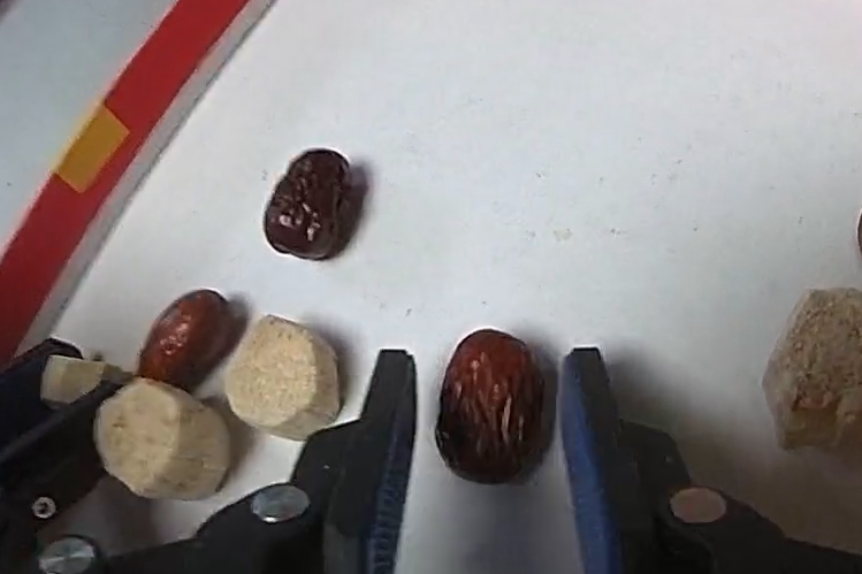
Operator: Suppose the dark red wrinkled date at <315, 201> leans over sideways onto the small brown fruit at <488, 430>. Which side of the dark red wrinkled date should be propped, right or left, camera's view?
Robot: right
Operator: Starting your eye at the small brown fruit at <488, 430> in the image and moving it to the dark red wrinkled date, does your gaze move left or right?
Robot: left
